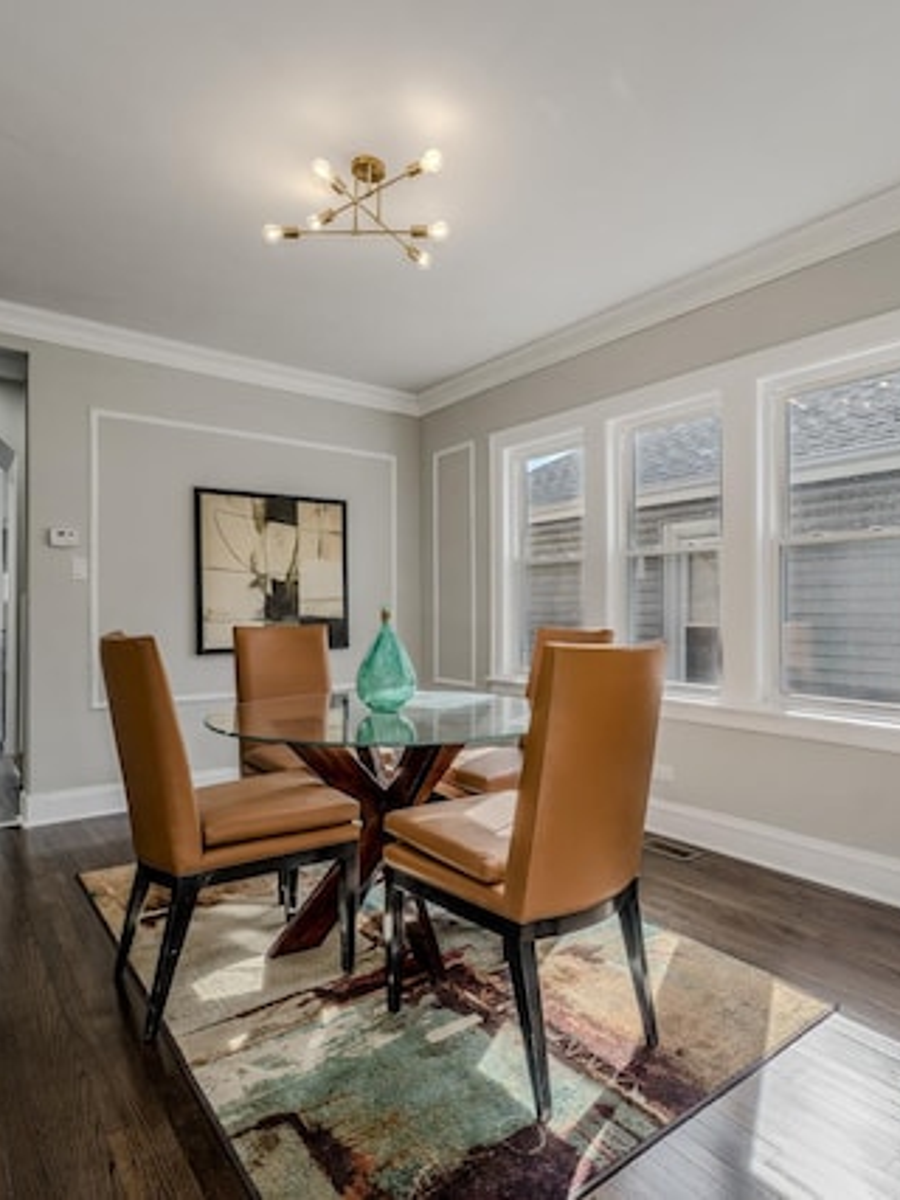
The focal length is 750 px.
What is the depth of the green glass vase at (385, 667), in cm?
250.4
